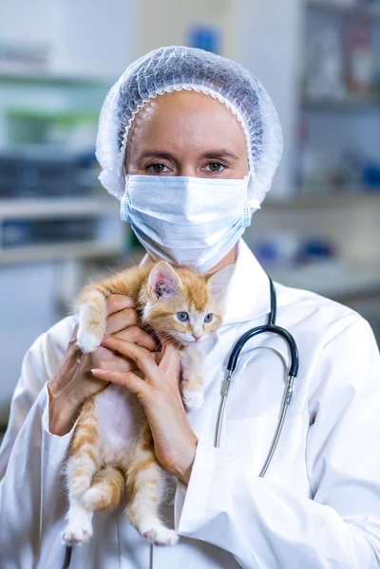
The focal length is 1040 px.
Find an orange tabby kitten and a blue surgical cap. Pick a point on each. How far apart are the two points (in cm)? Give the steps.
Orange tabby kitten: pixel (119, 409), depth: about 107.7 cm
Blue surgical cap: pixel (199, 80), depth: about 110.9 cm
Difference across the image: about 35.9 cm
Depth difference = 110.9 - 107.7 = 3.2 cm
Distance = sqrt(difference across the image^2 + depth difference^2) = sqrt(35.9^2 + 3.2^2) = 36.0 cm
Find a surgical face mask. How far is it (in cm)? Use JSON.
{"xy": [186, 217], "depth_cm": 111.7}
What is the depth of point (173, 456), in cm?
99.5
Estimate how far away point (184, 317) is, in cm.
108.1
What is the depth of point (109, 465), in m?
1.059
